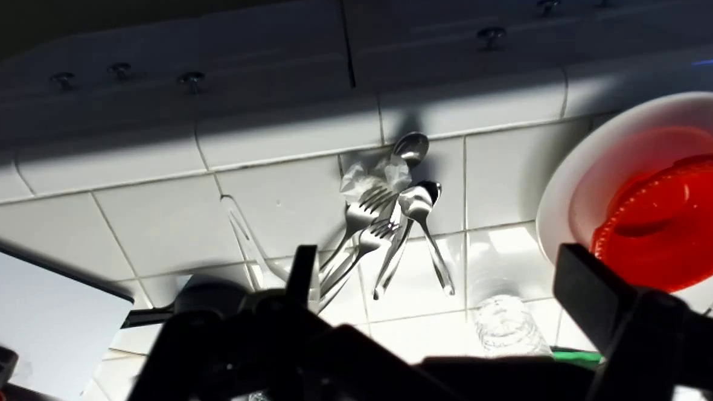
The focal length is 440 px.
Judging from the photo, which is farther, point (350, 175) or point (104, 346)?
point (104, 346)

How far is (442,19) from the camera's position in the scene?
578 millimetres

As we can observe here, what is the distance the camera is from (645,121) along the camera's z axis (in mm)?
365

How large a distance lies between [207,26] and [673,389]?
2.669 feet

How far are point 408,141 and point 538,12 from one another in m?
0.316

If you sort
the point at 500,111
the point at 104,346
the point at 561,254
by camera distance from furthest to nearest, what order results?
the point at 104,346 → the point at 500,111 → the point at 561,254

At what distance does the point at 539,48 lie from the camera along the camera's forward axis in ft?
1.400

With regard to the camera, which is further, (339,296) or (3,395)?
(3,395)

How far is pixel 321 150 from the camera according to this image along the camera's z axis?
1.250 ft

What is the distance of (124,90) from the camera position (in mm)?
519

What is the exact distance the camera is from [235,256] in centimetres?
44.4

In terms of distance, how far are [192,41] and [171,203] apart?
374mm

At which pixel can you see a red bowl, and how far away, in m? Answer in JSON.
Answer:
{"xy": [679, 226], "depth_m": 0.428}

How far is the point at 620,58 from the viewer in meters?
0.363

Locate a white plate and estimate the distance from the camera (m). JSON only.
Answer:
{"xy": [561, 191], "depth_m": 0.402}

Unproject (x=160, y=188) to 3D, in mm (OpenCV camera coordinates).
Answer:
(-175, -11, 397)

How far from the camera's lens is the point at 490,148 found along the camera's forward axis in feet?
1.281

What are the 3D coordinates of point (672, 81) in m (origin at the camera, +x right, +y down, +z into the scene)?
(0.258, -0.097, 0.362)

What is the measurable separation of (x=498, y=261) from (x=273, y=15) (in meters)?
0.569

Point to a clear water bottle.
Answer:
(507, 325)
